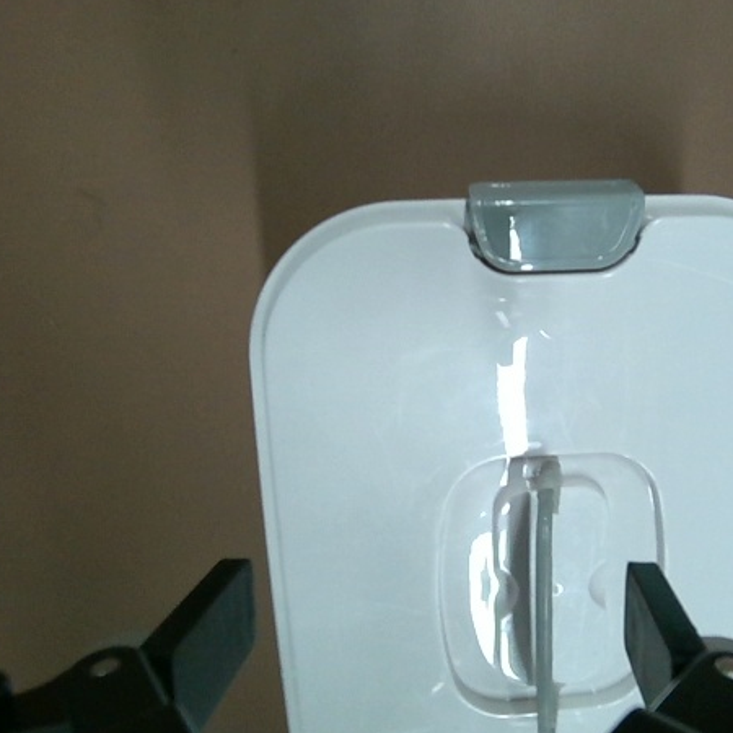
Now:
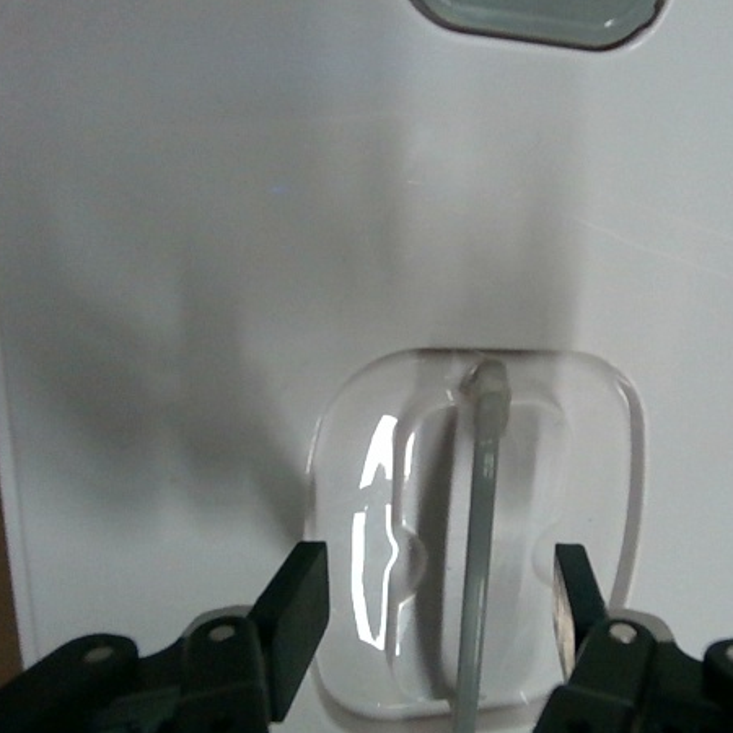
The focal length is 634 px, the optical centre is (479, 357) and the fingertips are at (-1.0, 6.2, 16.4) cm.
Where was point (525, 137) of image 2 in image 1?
[561, 328]
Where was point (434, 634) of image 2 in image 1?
[526, 641]
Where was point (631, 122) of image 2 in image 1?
[629, 309]
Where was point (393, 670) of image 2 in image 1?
[501, 665]
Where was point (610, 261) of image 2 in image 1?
[624, 395]
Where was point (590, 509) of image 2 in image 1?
[628, 552]
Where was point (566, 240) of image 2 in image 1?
[593, 385]
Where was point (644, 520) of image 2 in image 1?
[667, 559]
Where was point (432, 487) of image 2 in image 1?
[518, 544]
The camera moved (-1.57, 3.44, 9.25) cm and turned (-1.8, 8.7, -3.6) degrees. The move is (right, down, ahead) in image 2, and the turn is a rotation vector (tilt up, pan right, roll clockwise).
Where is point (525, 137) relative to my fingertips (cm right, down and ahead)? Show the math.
Same point in image 1: (561, 328)
Lens distortion: small
Without the rotation = (561, 328) rotated by (1.8, -8.7, 3.6) degrees = (467, 310)
Parallax in y = 310 − 137 = 173 px
Pixels from centre = 310 − 357 = -47 px
Depth = (focal length × move down − pixels from centre × move ahead) / parallax = (634 × 3.44 − (-47) × 9.25) / 173 = (2180.96 − (-434.75)) / 173 = 2615.71 / 173 = 15.1 cm
Right of the camera = (x − centre x) × depth / focal length = (525 − 479) × 15.1 / 634 = 1.1 cm
Down from the camera = (y − centre y) × depth / focal length = (137 − 357) × 15.1 / 634 = -5.2 cm
Offset = (right, down, depth) − fingertips = (1.1, -5.2, 15.1) − (-1.0, 6.2, 16.4) = (2.1, -11.4, -1.3) cm
Between the fingers? no
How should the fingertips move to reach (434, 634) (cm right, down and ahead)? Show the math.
Same point in image 1: (526, 641)
Lens distortion: small, but the shift is too small to rely on once the turn is undone
Estimated depth ≈ 17.8 cm
Right of the camera = (x − centre x) × depth / focal length = (434 − 479) × 17.8 / 634 = -1.3 cm
Down from the camera = (y − centre y) × depth / focal length = (634 − 357) × 17.8 / 634 = 7.8 cm
Offset = (right, down, depth) − fingertips = (-1.3, 7.8, 17.8) − (-1.0, 6.2, 16.4) = (-0.3, 1.6, 1.4) cm
Between the fingers? maybe
